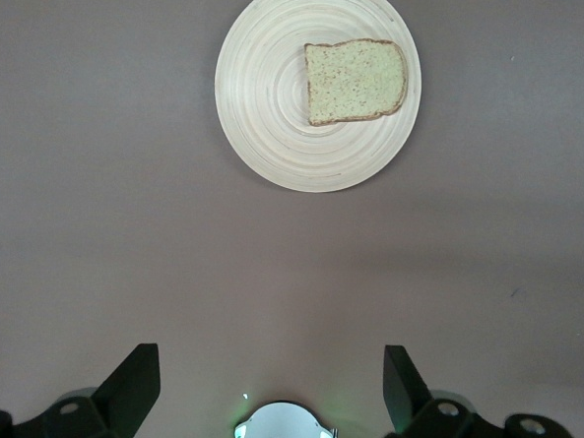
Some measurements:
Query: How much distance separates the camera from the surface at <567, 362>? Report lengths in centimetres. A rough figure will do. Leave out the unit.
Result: 66
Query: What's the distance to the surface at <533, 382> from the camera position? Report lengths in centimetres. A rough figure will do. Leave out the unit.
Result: 67
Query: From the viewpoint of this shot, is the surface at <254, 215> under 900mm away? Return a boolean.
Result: True
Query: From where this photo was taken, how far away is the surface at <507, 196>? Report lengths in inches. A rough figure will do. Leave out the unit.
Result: 24
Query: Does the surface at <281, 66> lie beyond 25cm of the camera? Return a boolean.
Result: True
